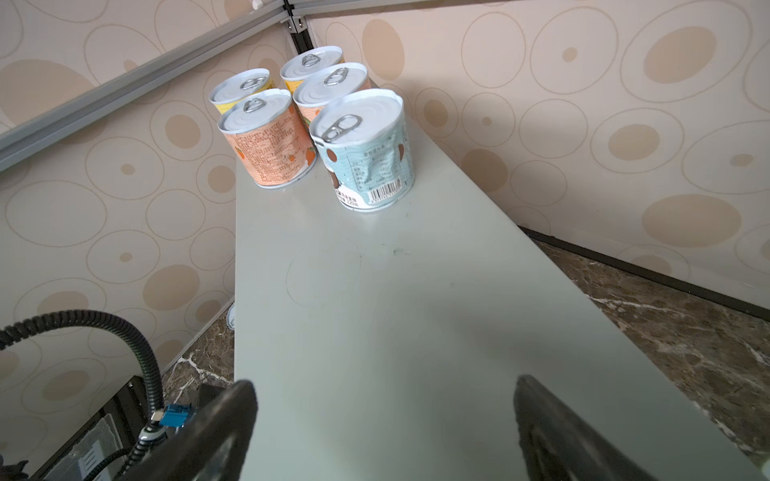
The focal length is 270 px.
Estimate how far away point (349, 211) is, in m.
0.235
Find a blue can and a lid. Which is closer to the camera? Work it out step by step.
Blue can: pixel (359, 136), depth ≈ 19.0 cm
Lid: pixel (322, 57), depth ≈ 31.4 cm
Depths: 19.0 < 31.4
Closer to the camera: blue can
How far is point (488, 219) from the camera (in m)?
0.196
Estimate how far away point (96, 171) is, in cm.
44.9
